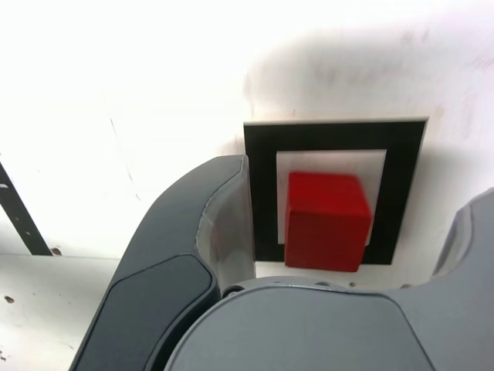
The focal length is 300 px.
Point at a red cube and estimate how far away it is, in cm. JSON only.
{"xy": [328, 218], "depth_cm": 14.9}
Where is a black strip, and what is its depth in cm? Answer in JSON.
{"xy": [14, 208], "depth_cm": 22.6}
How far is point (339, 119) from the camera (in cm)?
16.2
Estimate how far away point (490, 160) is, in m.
0.16
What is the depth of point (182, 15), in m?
0.14
